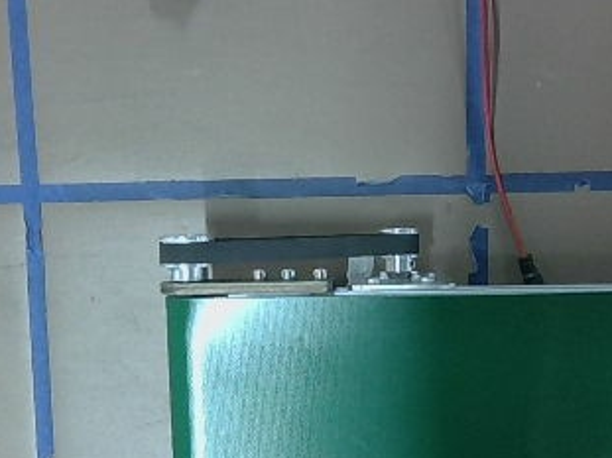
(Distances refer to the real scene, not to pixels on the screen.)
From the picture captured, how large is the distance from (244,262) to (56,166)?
136mm

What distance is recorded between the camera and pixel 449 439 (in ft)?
1.370

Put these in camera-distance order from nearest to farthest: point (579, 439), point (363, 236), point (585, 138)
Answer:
point (579, 439), point (363, 236), point (585, 138)

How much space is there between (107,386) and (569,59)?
30.0 centimetres

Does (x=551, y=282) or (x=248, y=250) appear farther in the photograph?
(x=551, y=282)

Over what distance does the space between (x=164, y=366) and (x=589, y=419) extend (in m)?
0.224

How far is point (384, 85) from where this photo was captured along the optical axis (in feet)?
1.586

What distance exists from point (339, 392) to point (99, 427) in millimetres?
159

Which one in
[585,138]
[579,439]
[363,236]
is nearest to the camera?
[579,439]

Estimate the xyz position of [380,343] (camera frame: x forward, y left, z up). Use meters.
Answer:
(0.418, -0.034, -0.053)

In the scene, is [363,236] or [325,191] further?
[325,191]

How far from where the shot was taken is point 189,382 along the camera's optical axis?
0.426 m

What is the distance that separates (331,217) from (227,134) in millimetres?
71

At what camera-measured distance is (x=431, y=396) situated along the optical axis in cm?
41.7

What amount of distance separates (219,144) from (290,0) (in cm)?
8.2

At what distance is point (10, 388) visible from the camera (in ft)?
1.655

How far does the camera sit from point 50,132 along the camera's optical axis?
49.7 centimetres

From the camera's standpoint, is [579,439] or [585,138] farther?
[585,138]

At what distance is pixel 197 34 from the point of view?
48.9 centimetres

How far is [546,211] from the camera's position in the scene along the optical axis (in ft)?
1.575

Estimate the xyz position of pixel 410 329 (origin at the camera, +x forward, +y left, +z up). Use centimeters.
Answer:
(41.7, -4.8, -4.6)

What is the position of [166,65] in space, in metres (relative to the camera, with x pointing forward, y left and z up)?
(0.491, 0.074, 0.086)

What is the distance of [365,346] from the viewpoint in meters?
0.418
